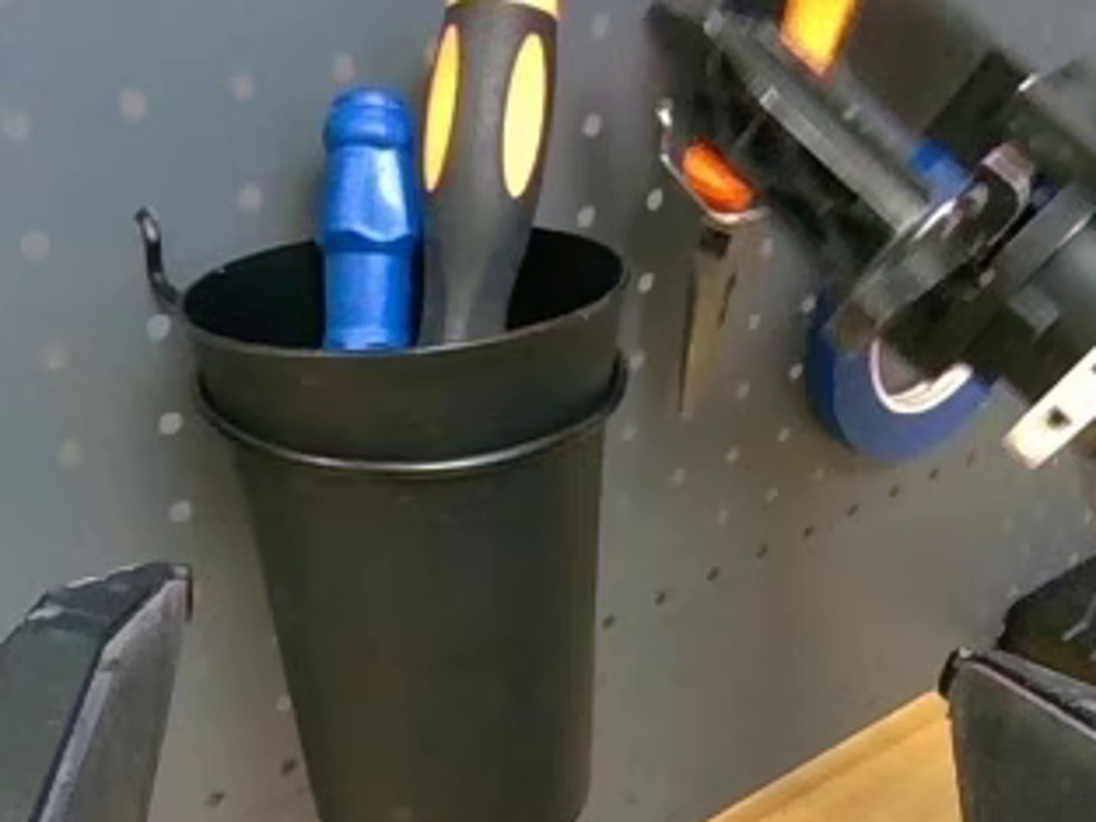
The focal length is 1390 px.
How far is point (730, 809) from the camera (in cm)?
56.2
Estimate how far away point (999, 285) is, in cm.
29.5
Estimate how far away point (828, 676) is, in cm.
52.5
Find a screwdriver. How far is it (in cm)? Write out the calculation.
Location: (477, 162)
Opposite edges: (426, 148), (545, 159)
Size in pixels = sqrt((545 - 426)**2 + (159 - 148)**2) = 120 px
Real size ~ 2.4 cm
Distance = focal length * real size / size in pixels = 1390 * 2.4 / 120 = 27.8 cm
